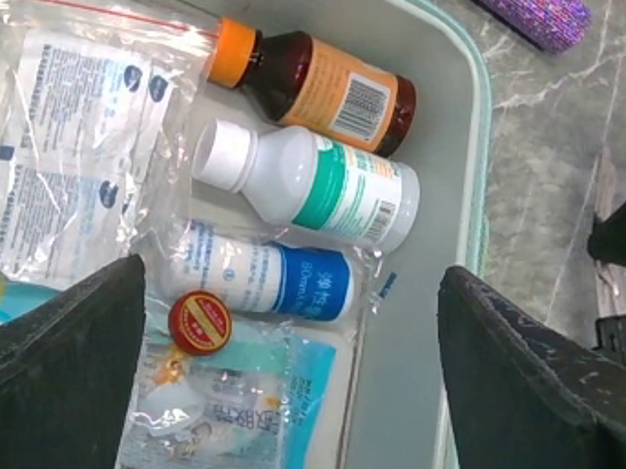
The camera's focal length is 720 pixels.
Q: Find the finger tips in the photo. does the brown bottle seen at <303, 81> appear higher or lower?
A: higher
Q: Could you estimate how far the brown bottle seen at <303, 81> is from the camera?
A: ~12.7 inches
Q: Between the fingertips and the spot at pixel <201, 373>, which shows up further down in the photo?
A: the spot at pixel <201, 373>
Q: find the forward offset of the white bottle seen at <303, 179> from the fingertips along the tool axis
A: ~4.7 inches
